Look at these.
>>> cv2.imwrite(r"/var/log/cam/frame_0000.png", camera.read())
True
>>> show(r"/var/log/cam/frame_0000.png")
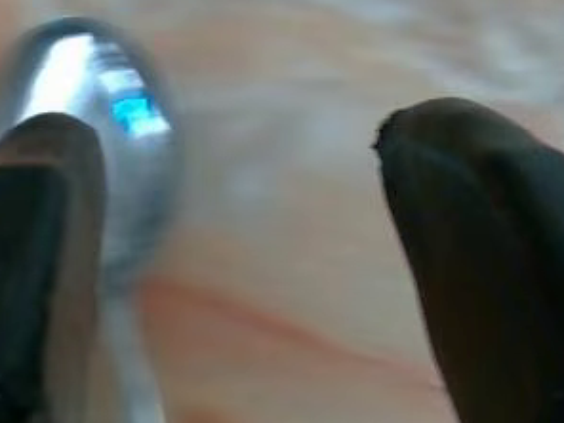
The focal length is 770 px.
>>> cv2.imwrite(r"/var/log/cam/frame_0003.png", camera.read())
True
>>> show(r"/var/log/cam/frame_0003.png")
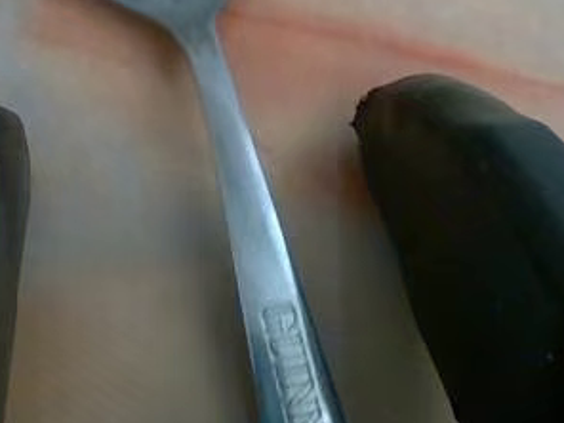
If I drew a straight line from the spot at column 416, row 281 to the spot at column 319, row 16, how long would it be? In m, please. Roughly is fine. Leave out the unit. 0.05
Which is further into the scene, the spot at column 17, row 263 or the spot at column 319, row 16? spot at column 319, row 16
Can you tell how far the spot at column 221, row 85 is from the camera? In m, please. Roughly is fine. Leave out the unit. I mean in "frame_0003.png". 0.11
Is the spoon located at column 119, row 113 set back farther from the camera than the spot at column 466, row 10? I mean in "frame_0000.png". no
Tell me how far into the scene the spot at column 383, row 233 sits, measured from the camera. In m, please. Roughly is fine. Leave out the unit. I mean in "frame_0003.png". 0.11
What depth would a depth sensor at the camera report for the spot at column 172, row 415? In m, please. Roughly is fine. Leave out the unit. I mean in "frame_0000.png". 0.15
